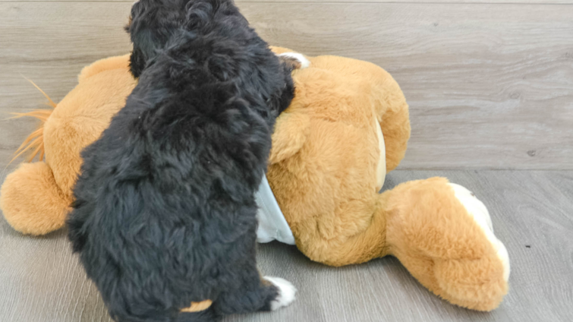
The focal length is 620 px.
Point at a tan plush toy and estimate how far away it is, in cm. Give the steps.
Position in the image: (299, 181)
Edge pixels: (41, 127), (489, 219)
Size in the image = sqrt((489 - 41)**2 + (219 - 127)**2) = 457 px
Physical size ~ 45.5 cm
Depth = focal length * physical size / size in the image = 620 * 45.5 / 457 = 61.7 cm
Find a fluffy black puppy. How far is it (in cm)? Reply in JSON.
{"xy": [183, 171], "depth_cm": 49.3}
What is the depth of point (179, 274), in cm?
50.0
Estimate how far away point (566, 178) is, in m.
0.823
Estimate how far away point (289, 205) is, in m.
0.615
